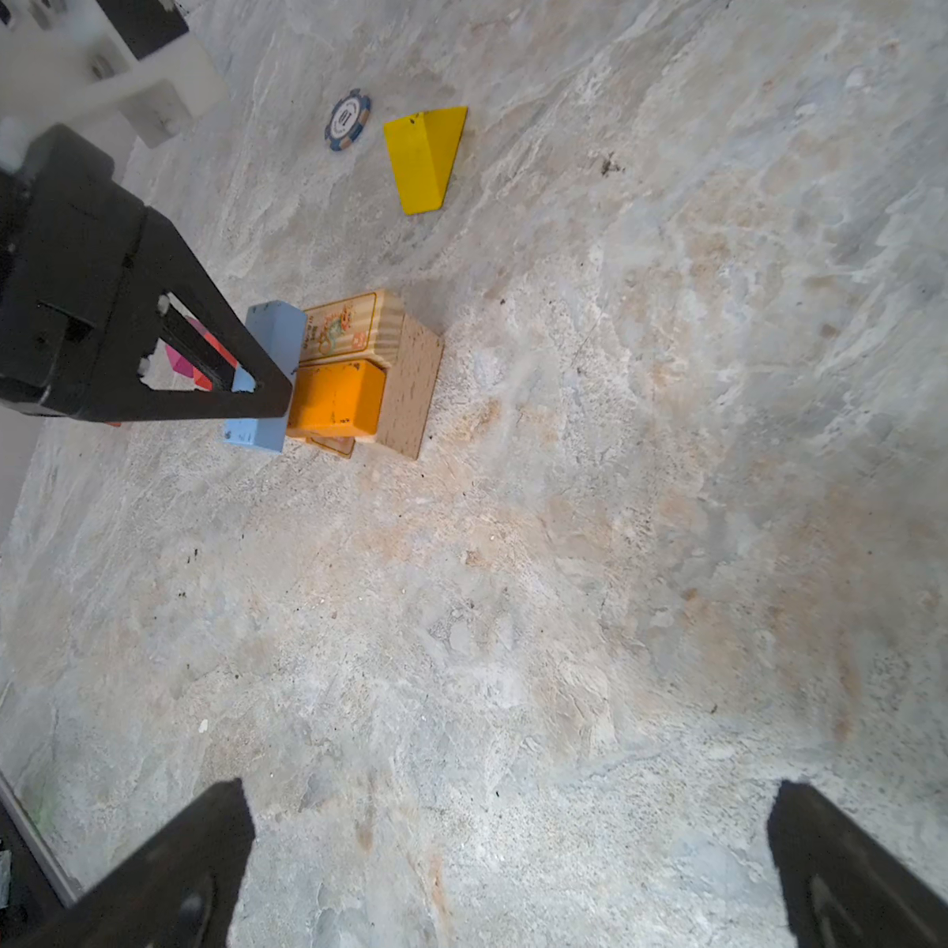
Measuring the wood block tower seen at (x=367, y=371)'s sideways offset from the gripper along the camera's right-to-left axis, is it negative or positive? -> positive
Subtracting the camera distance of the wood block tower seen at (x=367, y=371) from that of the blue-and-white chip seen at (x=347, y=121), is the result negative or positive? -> positive
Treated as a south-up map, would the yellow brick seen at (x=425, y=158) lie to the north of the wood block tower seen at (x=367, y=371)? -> no
